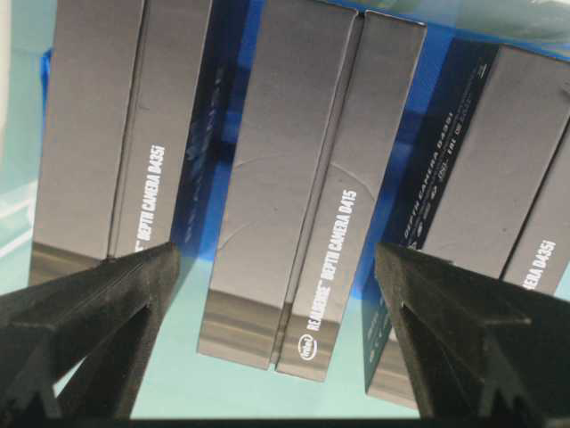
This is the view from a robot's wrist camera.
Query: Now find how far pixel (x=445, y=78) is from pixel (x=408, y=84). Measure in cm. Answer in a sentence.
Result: It comes to 7.0 centimetres.
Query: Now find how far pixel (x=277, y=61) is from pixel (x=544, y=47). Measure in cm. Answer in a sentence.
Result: It comes to 13.4 centimetres.
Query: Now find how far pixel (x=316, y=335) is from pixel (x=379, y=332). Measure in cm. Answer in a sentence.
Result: It comes to 3.1 centimetres.
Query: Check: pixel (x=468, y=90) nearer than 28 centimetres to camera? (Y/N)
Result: Y
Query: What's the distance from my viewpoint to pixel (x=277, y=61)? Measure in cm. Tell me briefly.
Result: Roughly 19.6 centimetres from the viewpoint.
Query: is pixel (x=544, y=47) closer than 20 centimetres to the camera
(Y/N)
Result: N
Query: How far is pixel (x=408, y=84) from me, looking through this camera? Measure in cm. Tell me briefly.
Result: 19.4 centimetres from the camera.
